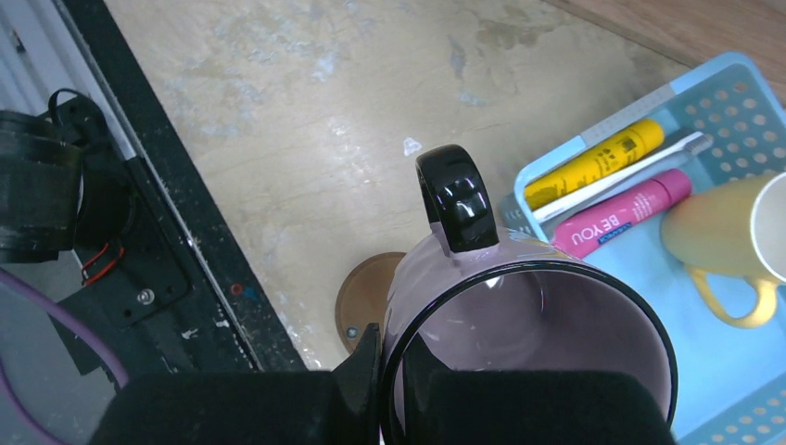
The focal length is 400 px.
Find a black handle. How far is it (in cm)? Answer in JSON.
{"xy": [457, 203], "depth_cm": 11.1}
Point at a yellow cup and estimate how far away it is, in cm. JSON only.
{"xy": [721, 232], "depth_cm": 29.0}
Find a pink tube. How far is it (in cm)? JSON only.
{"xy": [599, 222], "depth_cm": 34.6}
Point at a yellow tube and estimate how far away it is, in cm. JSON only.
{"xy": [626, 147], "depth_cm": 34.2}
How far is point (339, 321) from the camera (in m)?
0.333
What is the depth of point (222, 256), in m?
0.374
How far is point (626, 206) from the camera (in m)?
0.344
